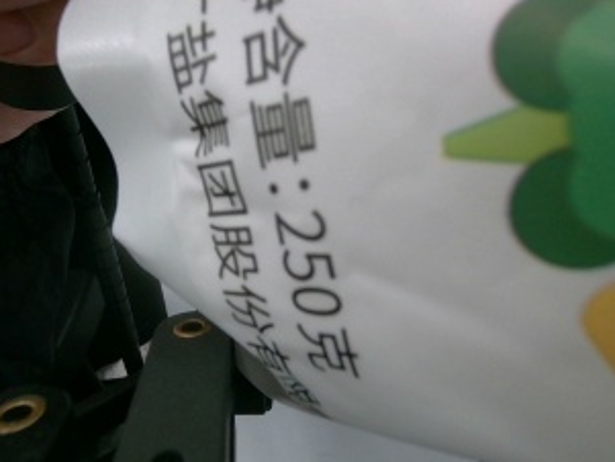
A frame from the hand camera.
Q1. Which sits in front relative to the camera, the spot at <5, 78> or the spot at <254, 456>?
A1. spot at <5, 78>

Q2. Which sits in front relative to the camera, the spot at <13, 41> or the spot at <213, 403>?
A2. spot at <213, 403>

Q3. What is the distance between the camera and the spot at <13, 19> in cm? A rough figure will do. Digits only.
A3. 9

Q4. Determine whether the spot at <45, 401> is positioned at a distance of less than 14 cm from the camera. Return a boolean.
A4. True

